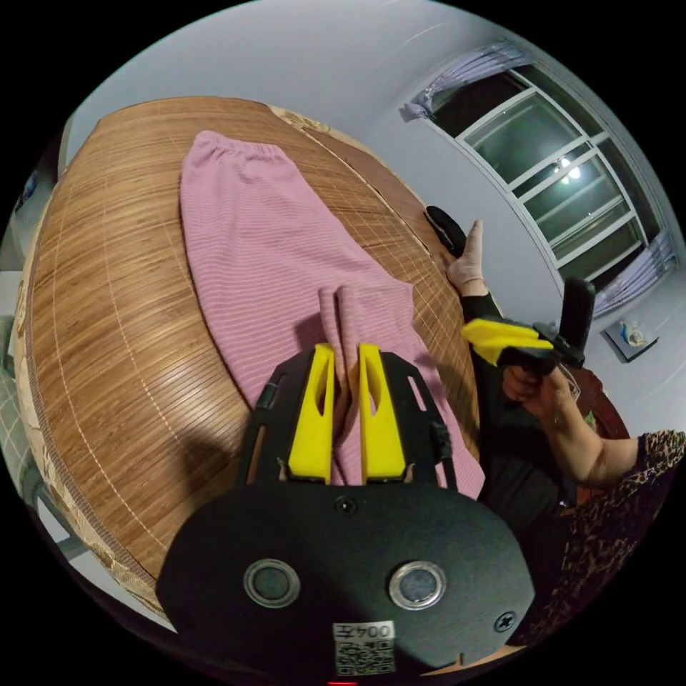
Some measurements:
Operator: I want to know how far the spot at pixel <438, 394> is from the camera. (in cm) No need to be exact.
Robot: 28 cm, roughly.
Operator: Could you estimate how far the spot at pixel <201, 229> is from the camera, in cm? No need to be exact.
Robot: 15 cm.
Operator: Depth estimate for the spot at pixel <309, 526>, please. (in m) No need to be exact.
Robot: Estimated at 0.04 m.
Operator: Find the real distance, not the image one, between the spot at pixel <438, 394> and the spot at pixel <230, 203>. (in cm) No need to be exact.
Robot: Approximately 37 cm.
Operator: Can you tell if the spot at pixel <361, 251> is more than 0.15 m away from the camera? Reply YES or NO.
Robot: YES
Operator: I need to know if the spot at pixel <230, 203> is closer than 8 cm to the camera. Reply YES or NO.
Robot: NO
